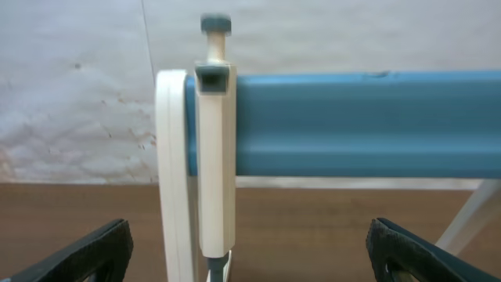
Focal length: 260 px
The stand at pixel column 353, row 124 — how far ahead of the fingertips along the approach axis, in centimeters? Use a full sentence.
Along the gripper's pointing direction, the stand at pixel column 353, row 124 lies ahead of the fingertips by 8.4 cm.

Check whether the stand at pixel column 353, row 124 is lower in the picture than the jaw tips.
No.

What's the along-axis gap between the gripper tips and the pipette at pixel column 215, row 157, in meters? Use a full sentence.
The along-axis distance from the fingertips to the pipette at pixel column 215, row 157 works out to 0.057 m.

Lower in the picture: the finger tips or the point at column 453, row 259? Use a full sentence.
The point at column 453, row 259 is lower in the picture.

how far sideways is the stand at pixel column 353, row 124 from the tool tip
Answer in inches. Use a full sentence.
The lateral offset of the stand at pixel column 353, row 124 from the gripper fingertips is 2.7 in right.

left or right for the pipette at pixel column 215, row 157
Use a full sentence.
In the photo, the pipette at pixel column 215, row 157 is found to the left of the gripper.

